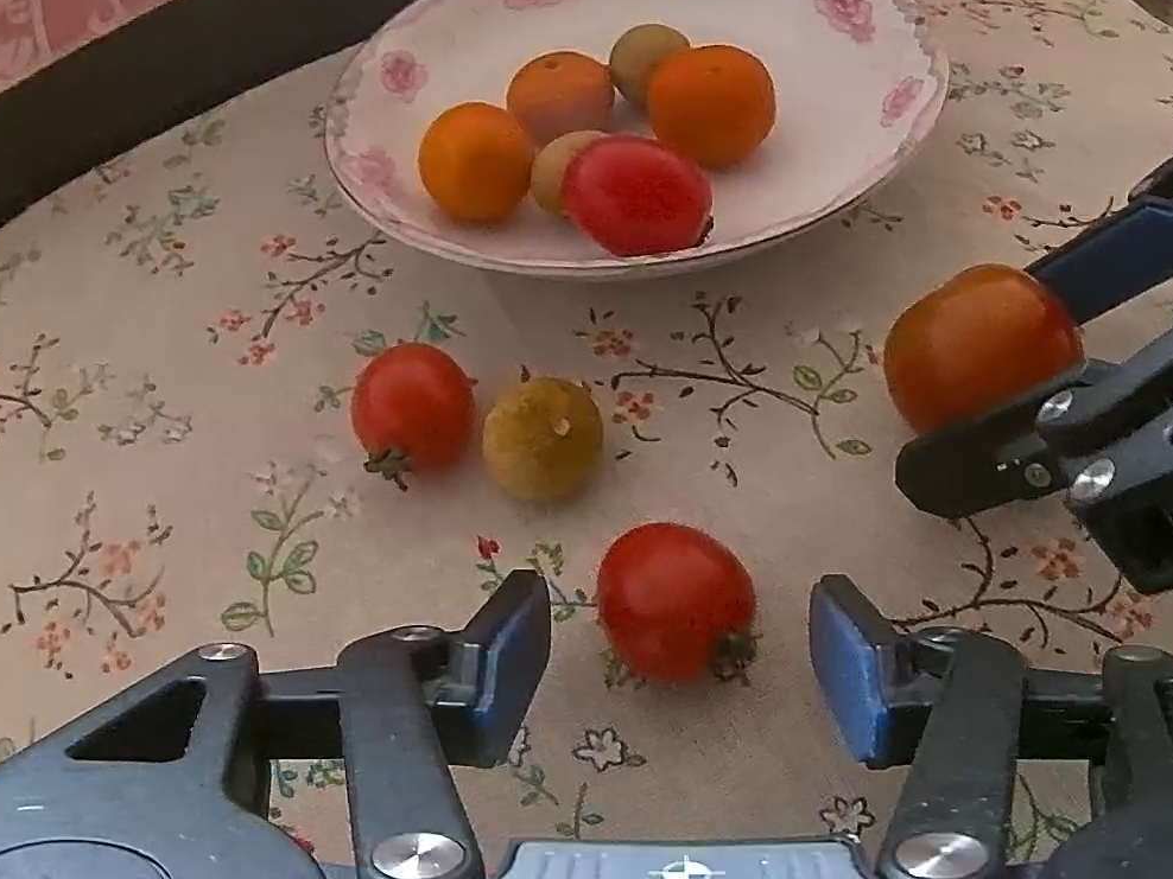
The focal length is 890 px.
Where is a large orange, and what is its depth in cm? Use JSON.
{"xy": [710, 100], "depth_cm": 22.8}
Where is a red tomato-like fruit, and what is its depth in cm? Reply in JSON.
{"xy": [671, 592], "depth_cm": 14.7}
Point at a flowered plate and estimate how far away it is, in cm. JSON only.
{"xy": [855, 62], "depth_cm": 26.1}
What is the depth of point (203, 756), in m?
0.070
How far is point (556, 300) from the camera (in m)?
0.230
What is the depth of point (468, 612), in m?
0.177
